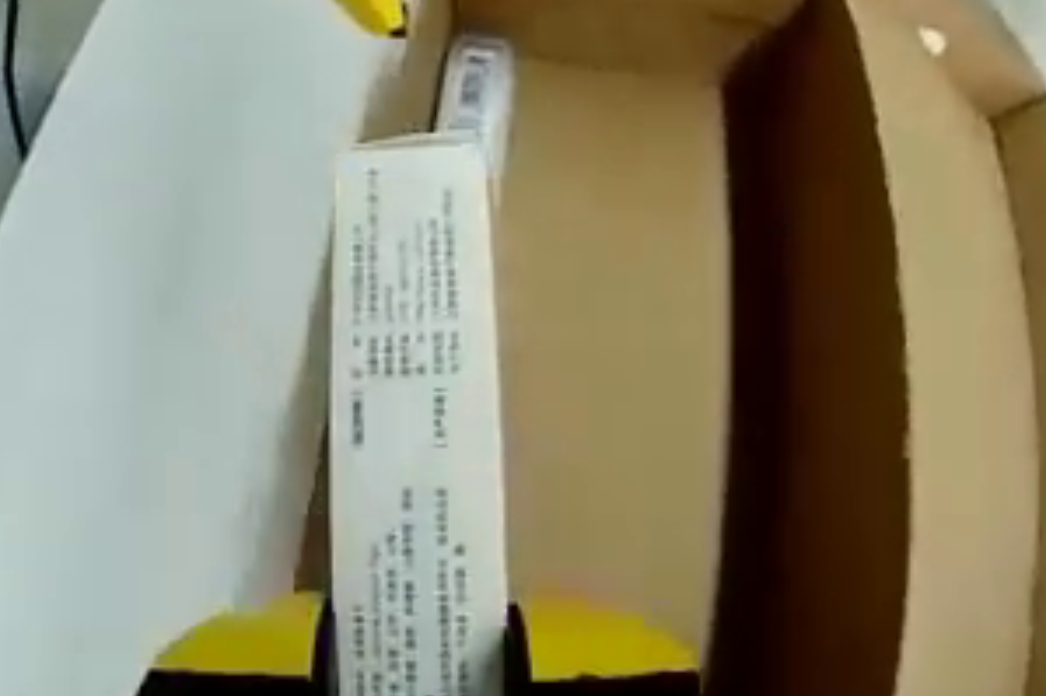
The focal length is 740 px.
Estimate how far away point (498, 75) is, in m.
0.283
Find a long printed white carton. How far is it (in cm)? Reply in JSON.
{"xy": [421, 470], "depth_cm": 11.2}
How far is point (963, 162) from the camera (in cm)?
24.5
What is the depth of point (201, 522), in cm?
25.2
